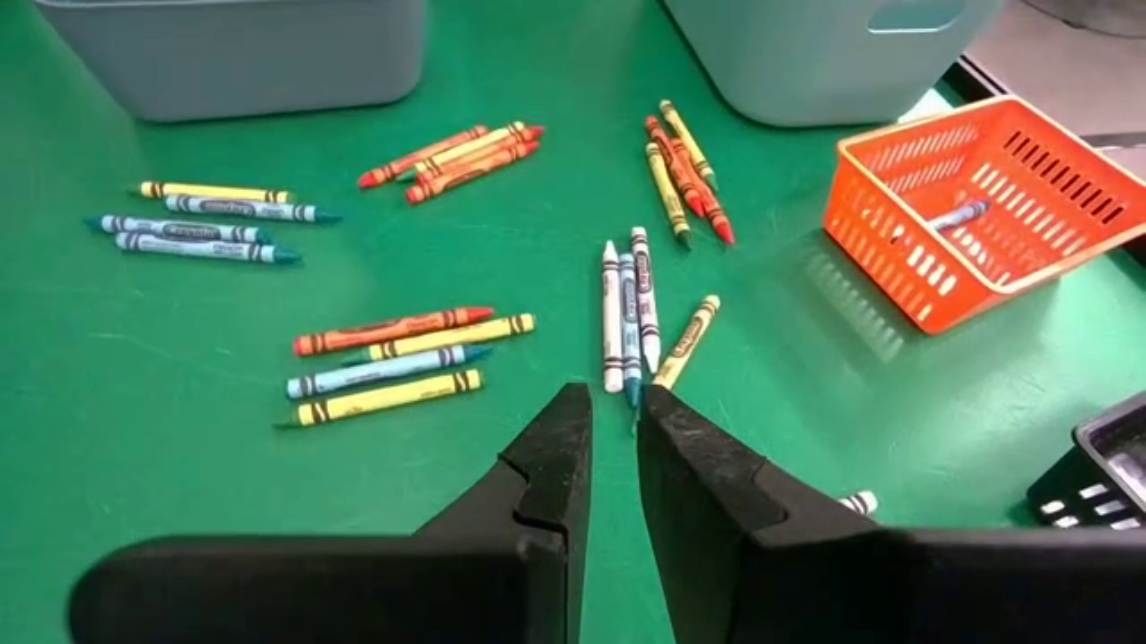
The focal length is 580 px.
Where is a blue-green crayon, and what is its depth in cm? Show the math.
Pixel: (319, 383)
Opposite edges: (286, 390), (490, 348)
Size in pixels = sqrt((490 - 286)**2 + (390 - 348)**2) = 208 px
Real size ~ 9.1 cm
Distance from the camera = focal length * real size / size in pixels = 580 * 9.1 / 208 = 25.4 cm
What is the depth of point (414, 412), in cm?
25.9
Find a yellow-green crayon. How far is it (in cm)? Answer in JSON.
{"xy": [514, 324], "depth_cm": 28.4}
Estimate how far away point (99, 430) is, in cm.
24.0
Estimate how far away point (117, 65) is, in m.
0.311
